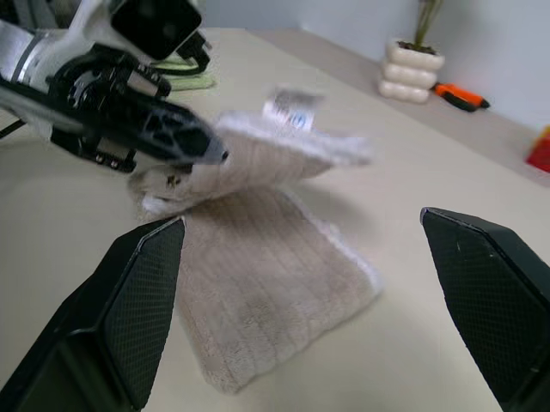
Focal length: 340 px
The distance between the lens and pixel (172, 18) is 19.0 cm.
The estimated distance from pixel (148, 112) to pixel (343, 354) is 17.0 cm.
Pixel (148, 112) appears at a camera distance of 15.5 cm.
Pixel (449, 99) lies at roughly 61.2 cm from the camera.
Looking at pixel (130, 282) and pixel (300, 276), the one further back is pixel (300, 276).
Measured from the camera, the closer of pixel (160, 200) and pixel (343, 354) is pixel (343, 354).
